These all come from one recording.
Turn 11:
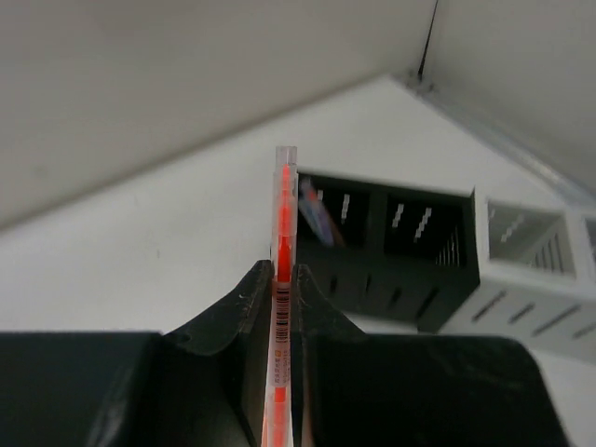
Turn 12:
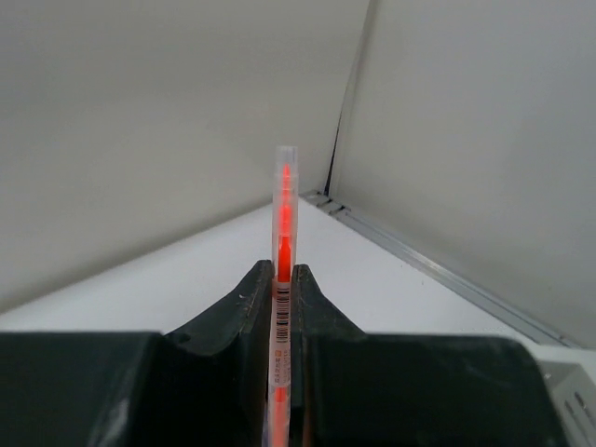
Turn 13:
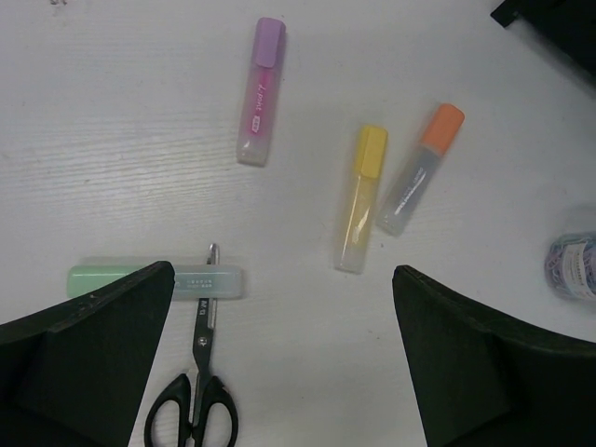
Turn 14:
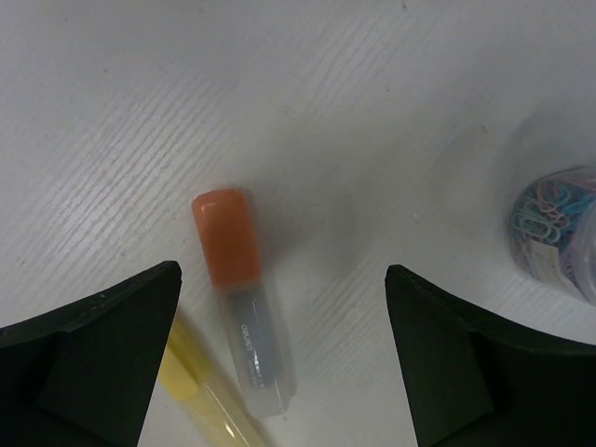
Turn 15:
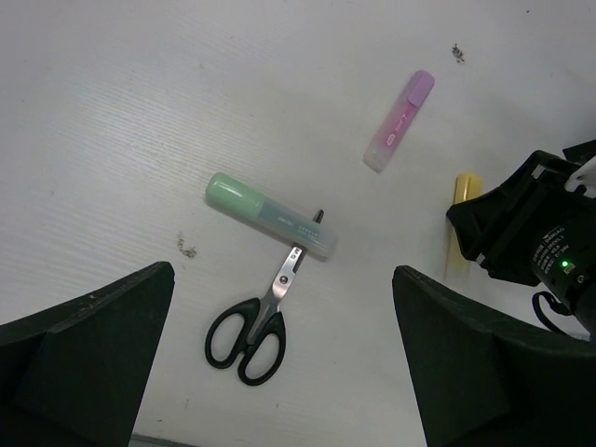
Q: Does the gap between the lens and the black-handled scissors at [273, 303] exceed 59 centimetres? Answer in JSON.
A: {"result": false}
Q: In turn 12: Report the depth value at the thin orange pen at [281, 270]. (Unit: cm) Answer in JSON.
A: {"result_cm": 13.6}
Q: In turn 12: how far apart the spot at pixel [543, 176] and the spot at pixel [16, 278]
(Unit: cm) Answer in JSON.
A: {"result_cm": 65.2}
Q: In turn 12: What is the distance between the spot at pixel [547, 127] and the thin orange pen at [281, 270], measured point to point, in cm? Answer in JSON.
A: {"result_cm": 50.5}
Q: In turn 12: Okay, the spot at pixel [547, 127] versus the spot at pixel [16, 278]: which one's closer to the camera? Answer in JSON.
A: {"result": "spot at pixel [16, 278]"}
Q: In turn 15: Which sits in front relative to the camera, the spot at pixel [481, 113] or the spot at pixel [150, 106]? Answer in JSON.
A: {"result": "spot at pixel [150, 106]"}
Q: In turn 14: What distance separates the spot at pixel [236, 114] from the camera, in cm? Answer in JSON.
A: {"result_cm": 16.5}
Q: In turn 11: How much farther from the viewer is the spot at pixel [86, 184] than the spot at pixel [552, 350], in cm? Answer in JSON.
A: {"result_cm": 12.7}
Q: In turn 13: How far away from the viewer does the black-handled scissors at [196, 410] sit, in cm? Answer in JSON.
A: {"result_cm": 25.6}
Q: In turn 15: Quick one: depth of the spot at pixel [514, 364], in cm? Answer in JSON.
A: {"result_cm": 6.7}
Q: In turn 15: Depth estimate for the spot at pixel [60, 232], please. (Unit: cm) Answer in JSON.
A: {"result_cm": 26.5}
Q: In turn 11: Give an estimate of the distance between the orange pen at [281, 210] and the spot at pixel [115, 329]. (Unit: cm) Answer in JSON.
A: {"result_cm": 36.5}
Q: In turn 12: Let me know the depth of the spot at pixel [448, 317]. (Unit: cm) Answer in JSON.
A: {"result_cm": 47.2}
